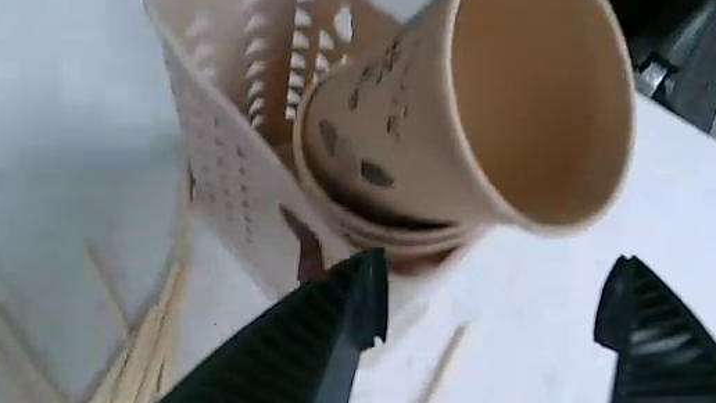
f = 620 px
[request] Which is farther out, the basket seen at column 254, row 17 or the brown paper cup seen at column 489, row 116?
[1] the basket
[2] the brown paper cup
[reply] 1
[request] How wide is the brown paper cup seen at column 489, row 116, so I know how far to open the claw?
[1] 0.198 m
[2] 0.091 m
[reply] 2
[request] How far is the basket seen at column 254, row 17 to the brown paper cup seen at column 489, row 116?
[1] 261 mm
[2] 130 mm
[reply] 2
